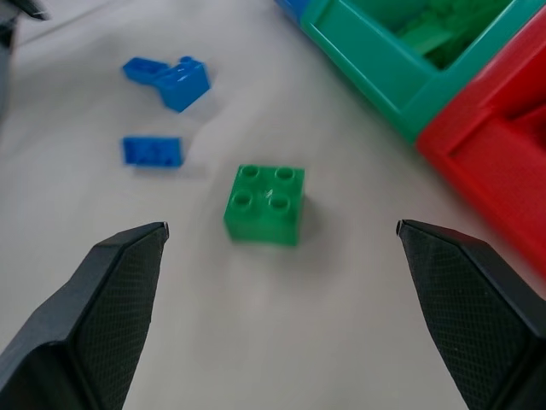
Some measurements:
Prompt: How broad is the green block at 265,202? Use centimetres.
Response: Approx. 3.0 cm.

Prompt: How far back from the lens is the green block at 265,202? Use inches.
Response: Approx. 5.5 in.

